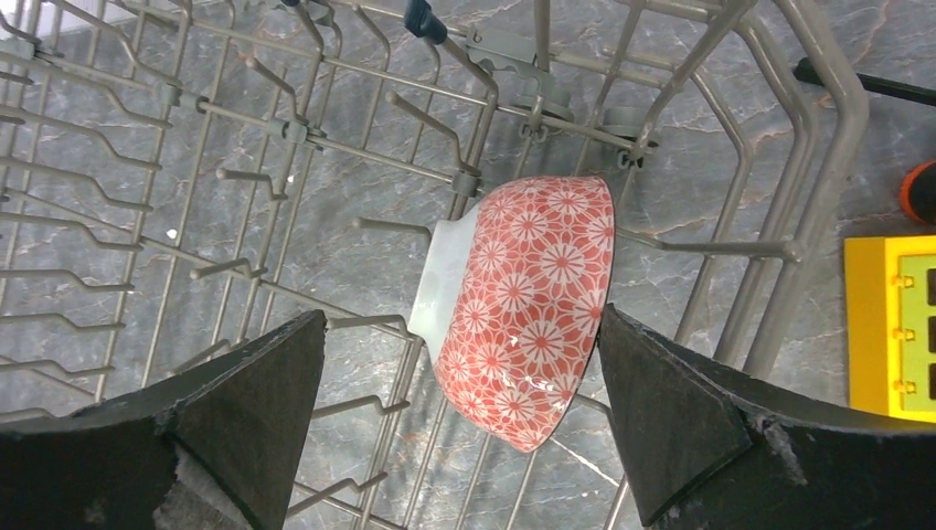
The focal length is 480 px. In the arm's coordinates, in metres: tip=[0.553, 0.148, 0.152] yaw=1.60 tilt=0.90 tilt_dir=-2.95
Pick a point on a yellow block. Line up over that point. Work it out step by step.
Yellow block: pixel (890, 326)
Going straight down, the gripper lands at: (507, 294)
Error right in the picture ≈ 0.183 m
Error up in the picture ≈ -0.011 m
Picture right, in the arm's axes = (cos(yaw), sin(yaw)) = (cos(1.60), sin(1.60)) = (-0.029, 1.000)
Picture up, in the arm's axes = (-sin(yaw), cos(yaw)) = (-1.000, -0.029)
Move = error right × picture right + error up × picture up = 0.183 × (-0.029, 1.000) + (-0.011) × (-1.000, -0.029) = (0.006, 0.183) m
Target = tip + move = (0.553, 0.148) + (0.006, 0.183) = (0.559, 0.331) m
Length of the move = √(0.006² + 0.183²) = 0.183 m
Lined up before the move (within 0.02 m)? 0.183 ≥ 0.02, so no
